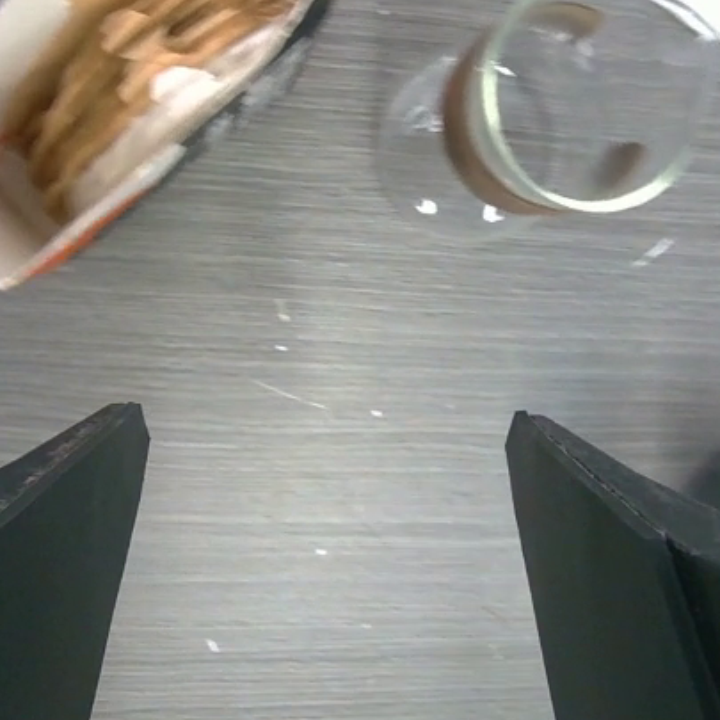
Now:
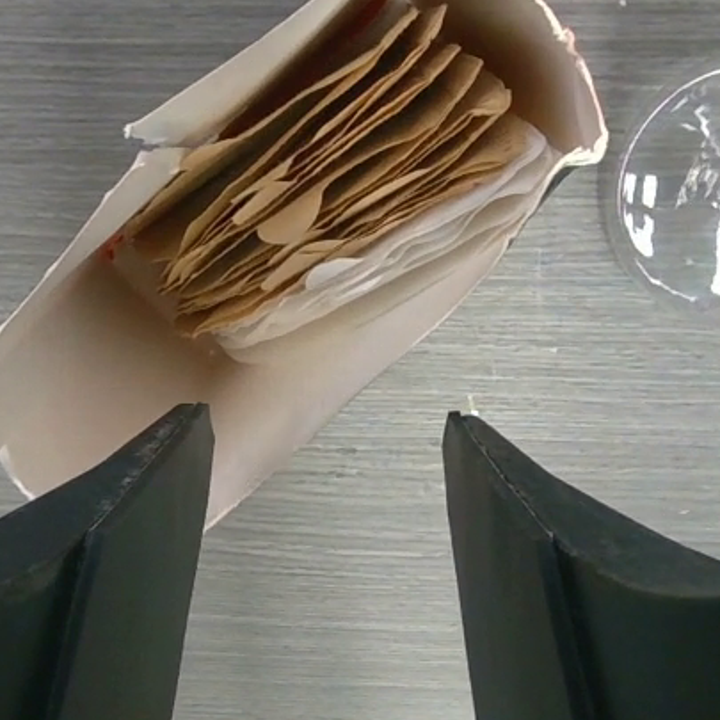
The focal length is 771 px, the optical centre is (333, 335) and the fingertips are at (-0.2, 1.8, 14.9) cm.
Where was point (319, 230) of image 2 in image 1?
[165, 48]
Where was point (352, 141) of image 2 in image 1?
out of view
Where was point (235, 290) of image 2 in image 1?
[99, 108]
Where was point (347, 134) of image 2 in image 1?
out of view
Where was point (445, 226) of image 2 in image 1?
[256, 46]
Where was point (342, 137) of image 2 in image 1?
out of view
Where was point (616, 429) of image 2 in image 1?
[394, 333]
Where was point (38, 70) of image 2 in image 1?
out of view
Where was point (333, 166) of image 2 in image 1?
[175, 10]
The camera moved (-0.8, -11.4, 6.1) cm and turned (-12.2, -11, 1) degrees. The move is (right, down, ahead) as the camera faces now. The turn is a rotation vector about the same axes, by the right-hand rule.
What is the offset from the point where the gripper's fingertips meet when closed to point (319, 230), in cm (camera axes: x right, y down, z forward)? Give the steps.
In image 1: (165, 48)
Lens distortion: small
Without the rotation = (165, 48) rotated by (12.2, 11, -1) degrees = (299, -146)
Parallax in y = -146 - 230 = -376 px
Pixels from centre = -146 - 335 = -481 px
Depth = (focal length * move down - pixels from centre * move ahead) / parallax = (771 * (-11.4) - (-481) * 6.1) / (-376) = (-8789.4 - (-2934.1)) / (-376) = -5855.3 / (-376) = 15.6 cm
Right of the camera = (x - centre x) * depth / focal length = (319 - 333) * 15.6 / 771 = -0.3 cm
Down from the camera = (y - centre y) * depth / focal length = (230 - 335) * 15.6 / 771 = -2.1 cm
Offset = (right, down, depth) - fingertips = (-0.3, -2.1, 15.6) - (-0.2, 1.8, 14.9) = (-0.1, -3.9, 0.7) cm
Between the fingers? no
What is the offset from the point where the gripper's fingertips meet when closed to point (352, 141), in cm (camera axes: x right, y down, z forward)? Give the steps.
In image 1: out of view, so can't triangulate
Depth by eye ~ 14.2 cm
Right of the camera = (x - centre x) * depth / focal length = (352 - 333) * 14.2 / 771 = 0.3 cm
Down from the camera = (y - centre y) * depth / focal length = (141 - 335) * 14.2 / 771 = -3.6 cm
Offset = (right, down, depth) - fingertips = (0.3, -3.6, 14.2) - (-0.2, 1.8, 14.9) = (0.5, -5.4, -0.7) cm
Between the fingers? no
